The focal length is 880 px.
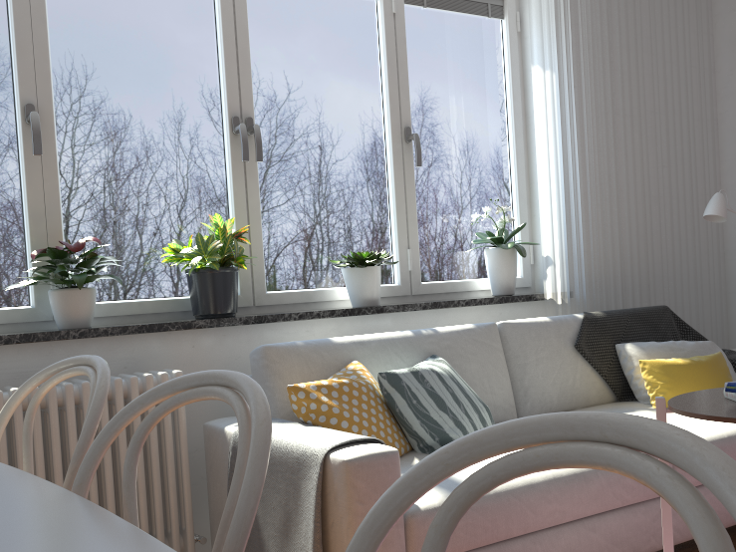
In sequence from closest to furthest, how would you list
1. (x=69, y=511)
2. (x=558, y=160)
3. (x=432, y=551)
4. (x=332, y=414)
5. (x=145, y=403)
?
(x=432, y=551) < (x=69, y=511) < (x=145, y=403) < (x=332, y=414) < (x=558, y=160)

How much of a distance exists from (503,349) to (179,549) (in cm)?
145

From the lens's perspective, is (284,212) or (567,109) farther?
(567,109)

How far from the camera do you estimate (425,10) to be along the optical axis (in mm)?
4081

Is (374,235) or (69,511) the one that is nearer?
(69,511)

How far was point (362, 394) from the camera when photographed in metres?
2.79

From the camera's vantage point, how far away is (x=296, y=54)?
3.72 meters

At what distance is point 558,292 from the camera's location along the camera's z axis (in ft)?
13.1

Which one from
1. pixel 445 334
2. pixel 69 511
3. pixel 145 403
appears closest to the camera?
pixel 69 511

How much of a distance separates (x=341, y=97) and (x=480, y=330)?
46.8 inches

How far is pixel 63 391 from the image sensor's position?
2.73 m

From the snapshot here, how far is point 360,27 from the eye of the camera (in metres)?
3.89

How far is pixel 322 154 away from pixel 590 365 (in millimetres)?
1428

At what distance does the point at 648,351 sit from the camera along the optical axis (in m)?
3.65

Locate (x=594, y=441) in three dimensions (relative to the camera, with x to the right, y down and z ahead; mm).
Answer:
(151, 111, 579)

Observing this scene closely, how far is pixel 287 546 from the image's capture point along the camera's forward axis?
94.4 inches

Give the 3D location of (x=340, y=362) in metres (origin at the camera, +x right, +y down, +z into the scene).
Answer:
(-0.10, 0.30, 3.05)

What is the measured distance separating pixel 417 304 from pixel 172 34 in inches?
55.7

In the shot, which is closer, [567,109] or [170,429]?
[170,429]

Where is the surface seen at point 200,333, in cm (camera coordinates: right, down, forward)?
(-59, 20, 317)

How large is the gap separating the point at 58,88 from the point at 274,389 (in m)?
1.33

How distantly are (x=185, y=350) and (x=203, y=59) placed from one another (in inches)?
45.7

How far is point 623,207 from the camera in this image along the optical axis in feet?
14.0
